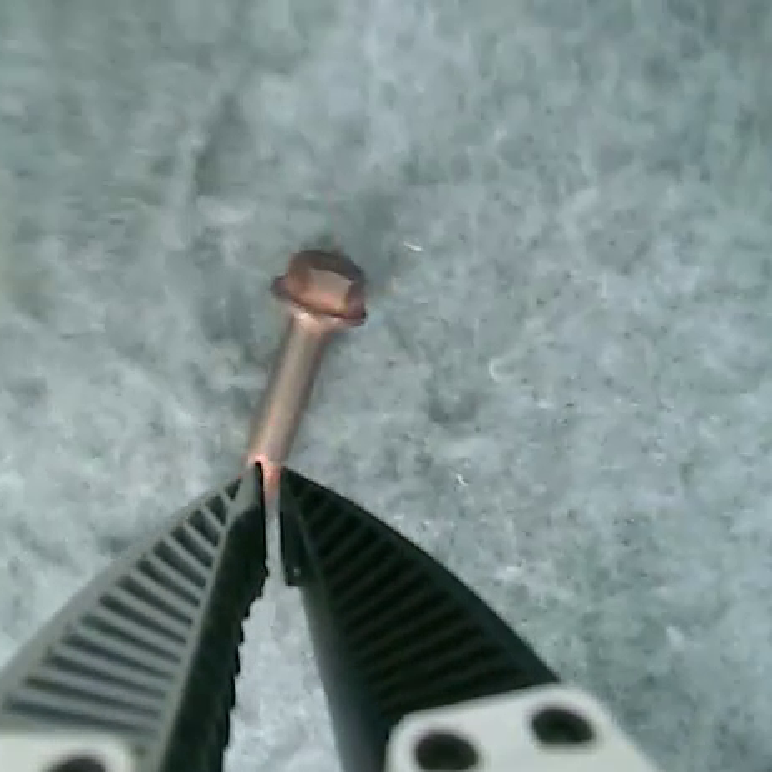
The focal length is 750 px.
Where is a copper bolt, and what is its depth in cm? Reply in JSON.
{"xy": [320, 290], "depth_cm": 14.0}
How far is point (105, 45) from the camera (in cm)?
13.4
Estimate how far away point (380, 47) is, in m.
0.132
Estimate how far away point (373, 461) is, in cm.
15.4
